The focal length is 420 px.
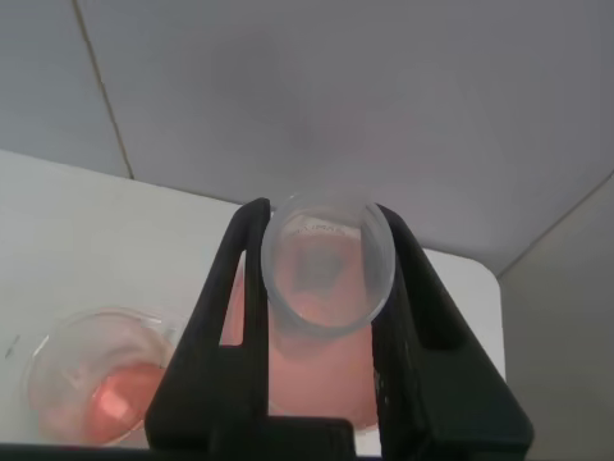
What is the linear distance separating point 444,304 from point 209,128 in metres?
0.30

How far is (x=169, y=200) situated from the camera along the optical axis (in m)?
0.42

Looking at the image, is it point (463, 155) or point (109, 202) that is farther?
point (109, 202)

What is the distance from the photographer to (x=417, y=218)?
399 mm

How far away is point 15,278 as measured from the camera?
35.1cm

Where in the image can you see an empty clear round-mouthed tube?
(326, 263)

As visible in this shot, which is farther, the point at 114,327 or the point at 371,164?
the point at 371,164

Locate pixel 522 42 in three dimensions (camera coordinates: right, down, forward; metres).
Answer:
(0.126, -0.110, 0.252)

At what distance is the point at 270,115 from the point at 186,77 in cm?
7.0

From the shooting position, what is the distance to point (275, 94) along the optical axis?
31.0 centimetres

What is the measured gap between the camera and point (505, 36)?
25.0 cm

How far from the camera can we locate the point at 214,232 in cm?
40.5

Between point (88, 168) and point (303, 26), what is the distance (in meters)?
0.29

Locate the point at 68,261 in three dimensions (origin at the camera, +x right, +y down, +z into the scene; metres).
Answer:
(-0.219, 0.029, 0.367)

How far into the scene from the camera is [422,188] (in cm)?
36.6

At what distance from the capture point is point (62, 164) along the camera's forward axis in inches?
16.85

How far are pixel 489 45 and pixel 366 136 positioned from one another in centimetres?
10.3

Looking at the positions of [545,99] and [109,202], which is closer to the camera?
[545,99]
